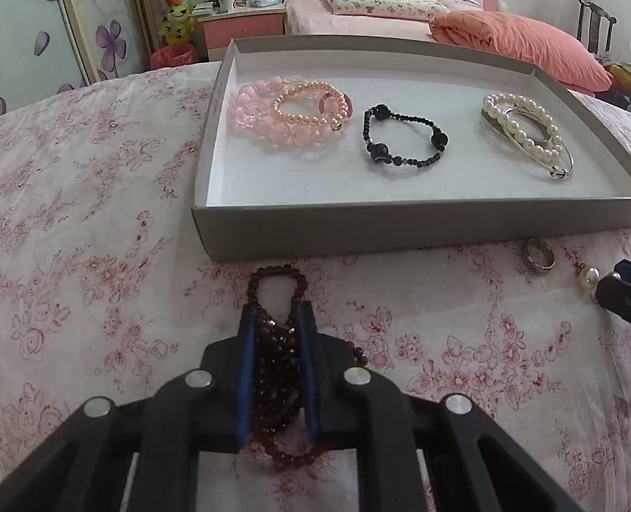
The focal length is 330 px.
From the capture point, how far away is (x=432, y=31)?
1188 mm

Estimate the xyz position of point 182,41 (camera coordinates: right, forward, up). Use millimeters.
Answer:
(-739, 1511, 1237)

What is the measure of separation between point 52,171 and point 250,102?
15.8 centimetres

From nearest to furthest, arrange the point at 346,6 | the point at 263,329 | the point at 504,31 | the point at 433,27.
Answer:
1. the point at 263,329
2. the point at 504,31
3. the point at 433,27
4. the point at 346,6

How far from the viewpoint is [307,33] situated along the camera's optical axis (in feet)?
3.82

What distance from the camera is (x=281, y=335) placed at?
11.9cm

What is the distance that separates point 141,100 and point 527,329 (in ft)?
1.05

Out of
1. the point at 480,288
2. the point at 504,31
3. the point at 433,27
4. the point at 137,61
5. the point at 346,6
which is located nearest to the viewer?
the point at 480,288

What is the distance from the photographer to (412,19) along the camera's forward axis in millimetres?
1334

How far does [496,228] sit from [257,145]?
0.470 feet

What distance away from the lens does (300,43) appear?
0.800 feet

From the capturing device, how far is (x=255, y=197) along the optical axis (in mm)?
167

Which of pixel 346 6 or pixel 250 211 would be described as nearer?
pixel 250 211

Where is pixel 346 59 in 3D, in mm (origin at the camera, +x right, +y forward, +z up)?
(31, 255, 171)

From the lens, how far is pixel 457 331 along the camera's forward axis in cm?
13.0

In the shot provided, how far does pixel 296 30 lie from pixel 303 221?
59.65 inches

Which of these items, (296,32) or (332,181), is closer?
(332,181)

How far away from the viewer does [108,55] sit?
1.14 meters

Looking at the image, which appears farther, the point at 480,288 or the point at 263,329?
the point at 480,288

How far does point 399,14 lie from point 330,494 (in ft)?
5.99

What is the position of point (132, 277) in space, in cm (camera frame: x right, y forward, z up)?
(-8.4, 13.7, -1.1)

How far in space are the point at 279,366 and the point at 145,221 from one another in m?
0.11

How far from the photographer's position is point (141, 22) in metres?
1.44
